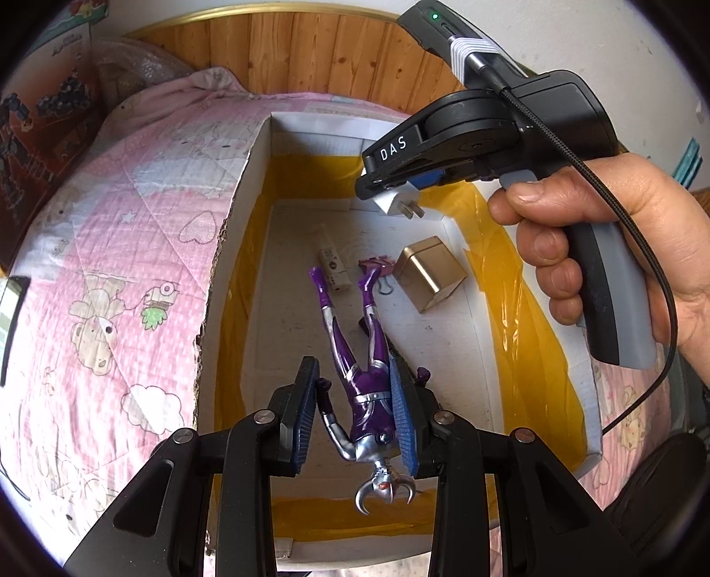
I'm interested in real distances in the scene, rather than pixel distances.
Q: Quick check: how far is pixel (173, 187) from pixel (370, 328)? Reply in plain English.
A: It's about 13.3 in.
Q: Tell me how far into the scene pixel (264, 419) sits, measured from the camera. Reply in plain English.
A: That's 3.0 in.
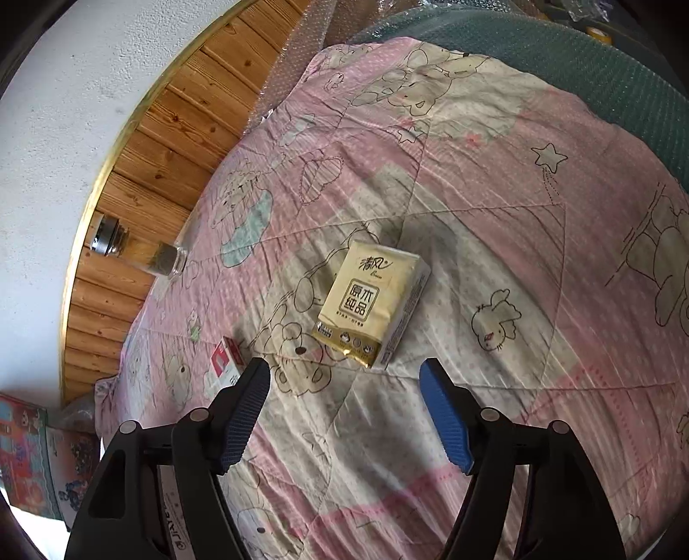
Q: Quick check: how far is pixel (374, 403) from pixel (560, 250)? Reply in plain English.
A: It's about 6.2 in.
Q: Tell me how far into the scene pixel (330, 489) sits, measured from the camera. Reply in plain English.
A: That's 6.3 in.
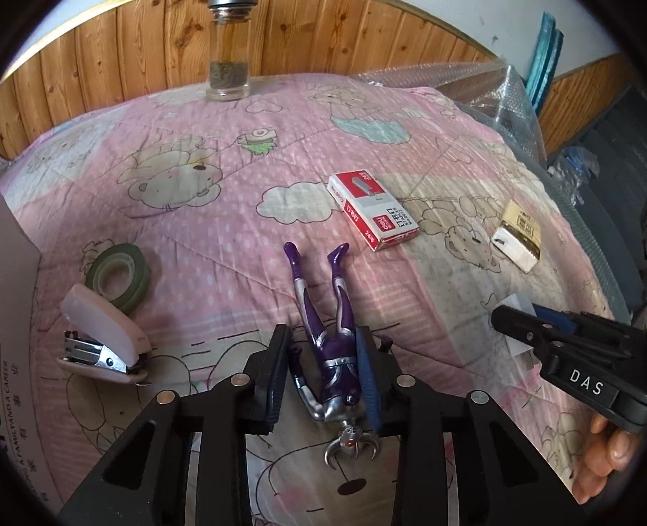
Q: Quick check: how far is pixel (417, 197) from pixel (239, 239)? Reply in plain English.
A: It's about 6.2 in.
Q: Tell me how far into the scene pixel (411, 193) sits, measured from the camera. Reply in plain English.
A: That's 8.3 in.
